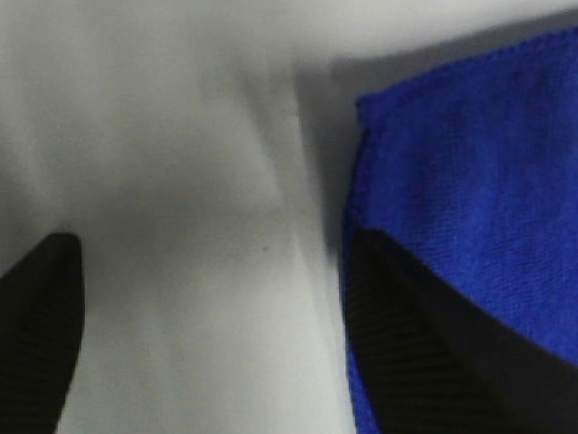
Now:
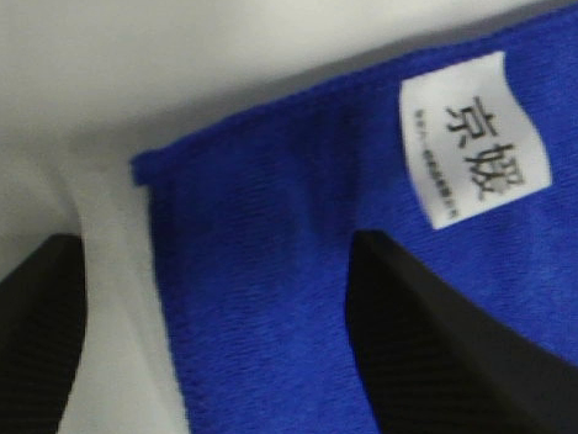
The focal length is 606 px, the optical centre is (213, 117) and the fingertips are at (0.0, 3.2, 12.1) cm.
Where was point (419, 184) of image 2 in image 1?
out of view
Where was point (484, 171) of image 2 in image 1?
out of view
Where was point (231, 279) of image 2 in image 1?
[405, 231]
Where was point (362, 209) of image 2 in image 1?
[543, 172]
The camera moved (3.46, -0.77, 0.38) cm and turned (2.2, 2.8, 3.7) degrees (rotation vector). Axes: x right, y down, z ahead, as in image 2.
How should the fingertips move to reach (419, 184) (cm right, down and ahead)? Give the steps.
Same point in image 1: out of view, so can't triangulate
Estimated depth ≈ 13.3 cm
Right of the camera = (x - centre x) · depth / focal length = (419 - 213) · 13.3 / 606 = 4.5 cm
Down from the camera = (y - centre y) · depth / focal length = (184 - 117) · 13.3 / 606 = 1.5 cm
From the fingertips = (right, down, depth) - fingertips = (4.5, 1.5, 13.3) - (0.0, 3.2, 12.1) = (4.5, -1.7, 1.2) cm
Between the fingers? no
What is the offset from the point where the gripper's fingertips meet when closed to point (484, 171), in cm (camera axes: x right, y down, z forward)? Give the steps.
Same point in image 1: out of view, so can't triangulate
Estimated depth ≈ 12.9 cm
Right of the camera = (x - centre x) · depth / focal length = (484 - 213) · 12.9 / 606 = 5.8 cm
Down from the camera = (y - centre y) · depth / focal length = (171 - 117) · 12.9 / 606 = 1.1 cm
From the fingertips = (right, down, depth) - fingertips = (5.8, 1.1, 12.9) - (0.0, 3.2, 12.1) = (5.8, -2.1, 0.8) cm
Between the fingers? no
